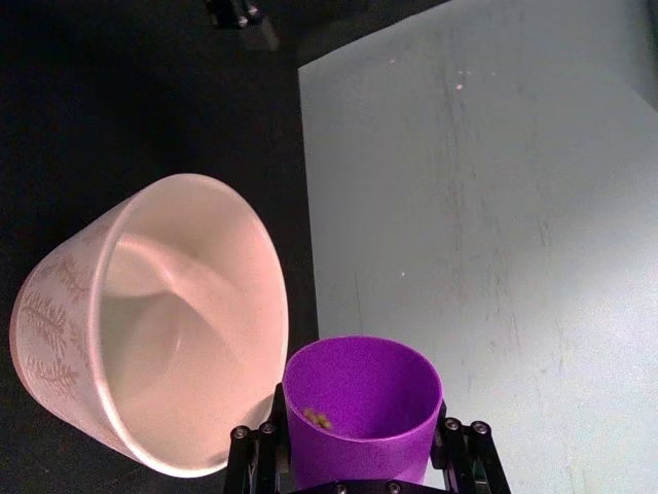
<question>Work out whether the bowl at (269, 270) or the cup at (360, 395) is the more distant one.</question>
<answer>bowl</answer>
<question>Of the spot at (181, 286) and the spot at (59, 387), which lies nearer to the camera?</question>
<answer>spot at (59, 387)</answer>
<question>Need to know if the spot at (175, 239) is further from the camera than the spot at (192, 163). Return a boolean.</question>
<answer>False</answer>
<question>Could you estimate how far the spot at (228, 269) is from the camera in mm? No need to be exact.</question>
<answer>245</answer>
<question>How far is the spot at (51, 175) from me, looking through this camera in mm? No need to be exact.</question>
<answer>207</answer>
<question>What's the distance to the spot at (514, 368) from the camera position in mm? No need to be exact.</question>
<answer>651</answer>
